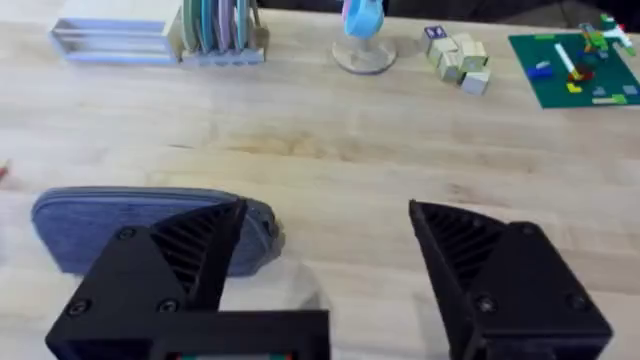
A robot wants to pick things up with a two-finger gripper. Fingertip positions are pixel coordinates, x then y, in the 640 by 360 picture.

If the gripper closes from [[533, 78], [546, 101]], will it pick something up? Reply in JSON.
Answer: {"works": false, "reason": "misses"}

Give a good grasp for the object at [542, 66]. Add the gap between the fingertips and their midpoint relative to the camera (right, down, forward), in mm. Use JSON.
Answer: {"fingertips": [[533, 61], [543, 85]], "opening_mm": 51, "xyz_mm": [330, -157, 564]}

